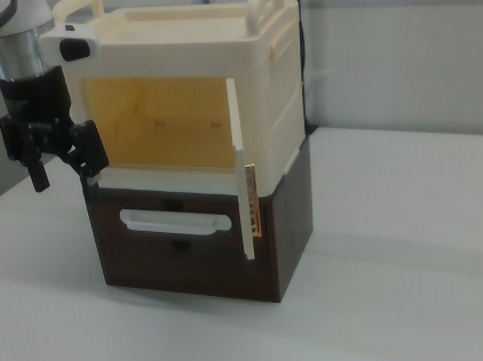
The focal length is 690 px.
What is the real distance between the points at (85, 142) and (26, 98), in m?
0.081
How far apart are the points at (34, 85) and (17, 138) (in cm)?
12.4
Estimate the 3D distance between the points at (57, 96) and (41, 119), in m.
0.032
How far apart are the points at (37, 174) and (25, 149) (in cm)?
4.8
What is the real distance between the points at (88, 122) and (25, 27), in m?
0.125
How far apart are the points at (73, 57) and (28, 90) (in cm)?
6.4
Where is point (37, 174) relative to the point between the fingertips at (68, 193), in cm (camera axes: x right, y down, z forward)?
-4.2, -2.6, 0.7
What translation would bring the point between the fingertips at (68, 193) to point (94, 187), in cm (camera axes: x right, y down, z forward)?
4.1, -0.2, -4.3
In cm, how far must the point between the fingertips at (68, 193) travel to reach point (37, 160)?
6.0
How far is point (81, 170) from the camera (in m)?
0.841
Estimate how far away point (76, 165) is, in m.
0.841
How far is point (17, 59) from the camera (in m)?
0.760
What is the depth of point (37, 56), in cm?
76.6
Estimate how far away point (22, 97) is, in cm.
79.3
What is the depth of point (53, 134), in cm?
83.4
